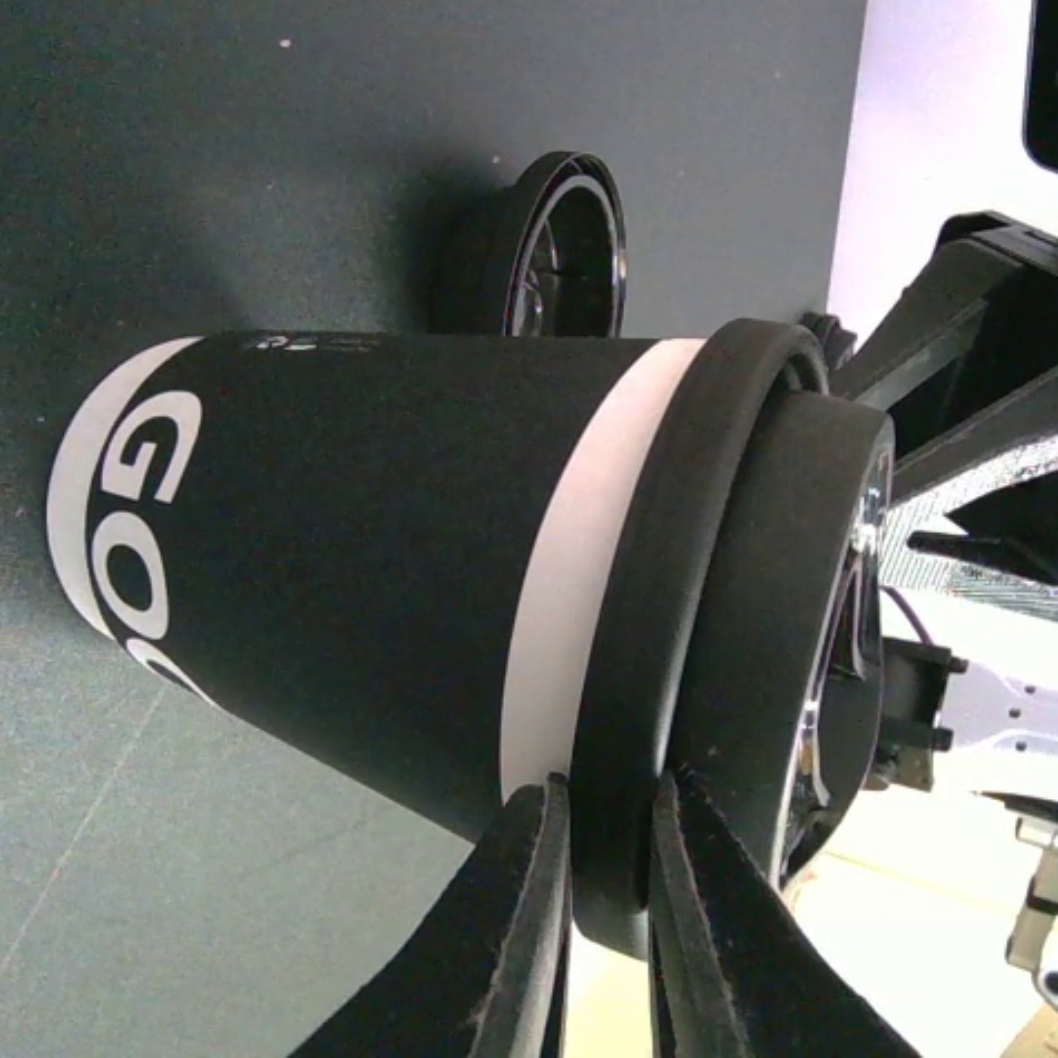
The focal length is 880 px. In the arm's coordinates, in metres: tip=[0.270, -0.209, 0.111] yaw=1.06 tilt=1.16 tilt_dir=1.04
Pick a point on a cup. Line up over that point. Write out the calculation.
Cup: at (355, 569)
Going straight down, the gripper lands at: (432, 773)
Error right in the picture ~ 0.005 m (measured in the arm's xy plane; from this camera angle, the point appears left of the landing spot)
Error up in the picture ~ 0.022 m
Picture right, in the arm's axes = (cos(yaw), sin(yaw)) = (cos(1.06), sin(1.06)) = (0.489, 0.872)
Picture up, in the arm's axes = (-sin(yaw), cos(yaw)) = (-0.872, 0.489)
Move = error right * picture right + error up * picture up = 0.005 * (0.489, 0.872) + 0.022 * (-0.872, 0.489) = (-0.017, 0.015) m
Target = tip + move = (0.270, -0.209) + (-0.017, 0.015) = (0.253, -0.194) m
Distance to move = sqrt((-0.017)**2 + 0.015**2) = 0.023 m
Lined up before moving (within 0.02 m)? 0.023 >= 0.02, so no
